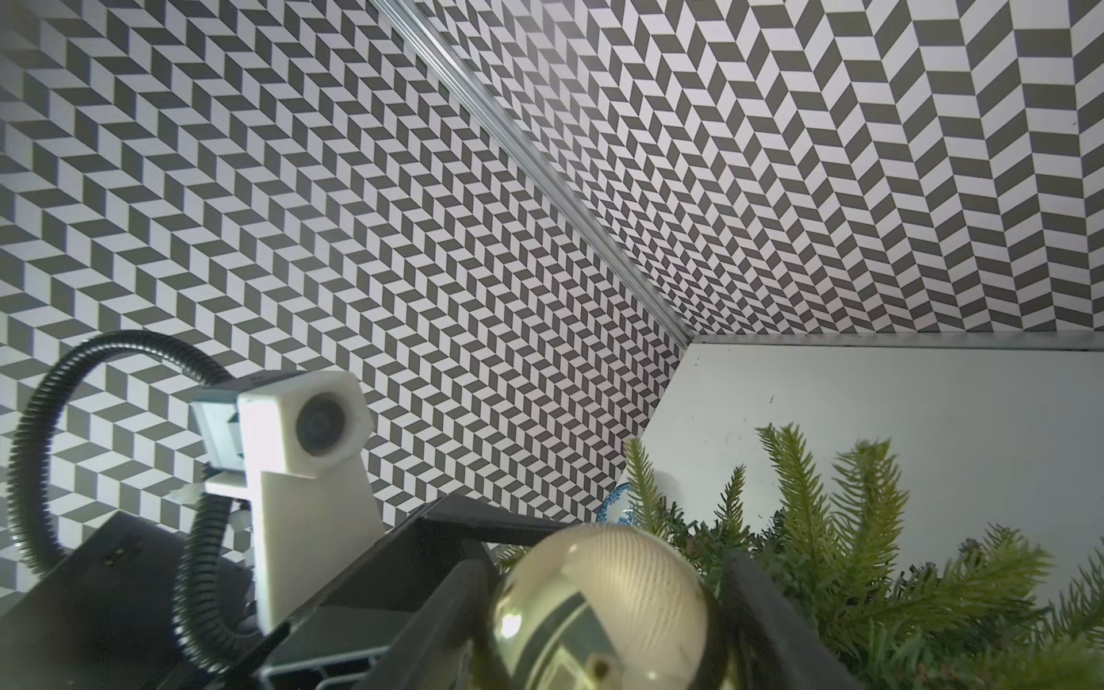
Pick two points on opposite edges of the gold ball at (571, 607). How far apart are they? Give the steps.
True size ≈ 4.4 cm
Edge pixels: (490, 607), (716, 607)
Size in the image = 716 − 490 = 226 px
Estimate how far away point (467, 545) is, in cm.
16.0
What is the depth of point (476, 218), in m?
0.639
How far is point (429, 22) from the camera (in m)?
0.559
